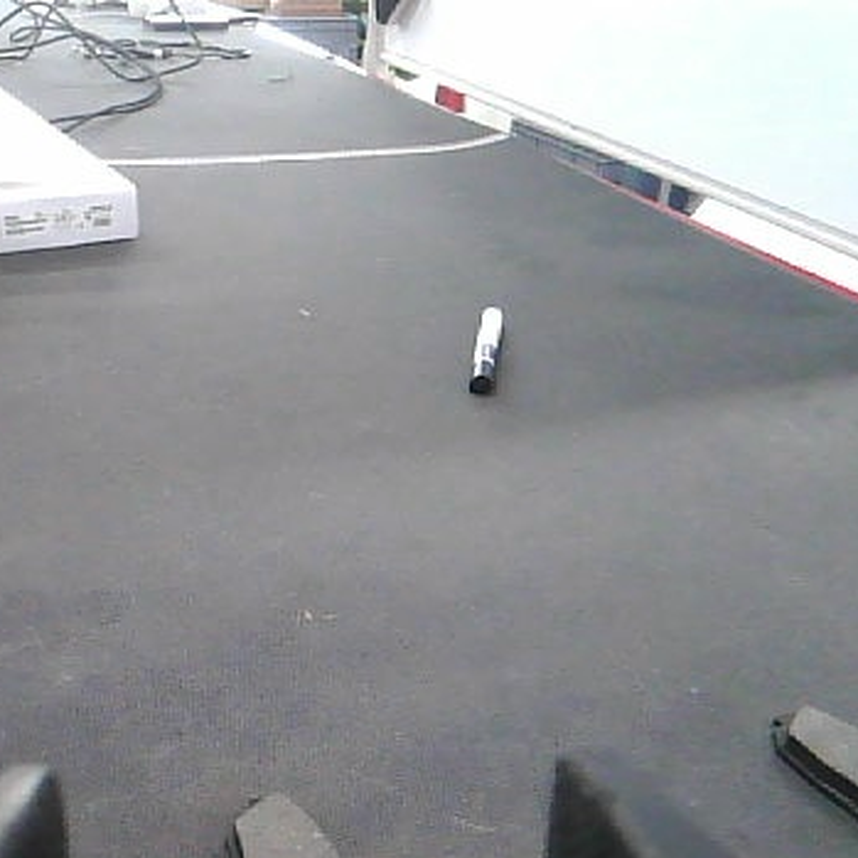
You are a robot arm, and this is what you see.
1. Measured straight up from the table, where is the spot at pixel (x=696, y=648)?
0.0 cm
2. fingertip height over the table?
24.5 cm
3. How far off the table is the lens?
33.2 cm
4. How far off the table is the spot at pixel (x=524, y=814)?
1.8 cm
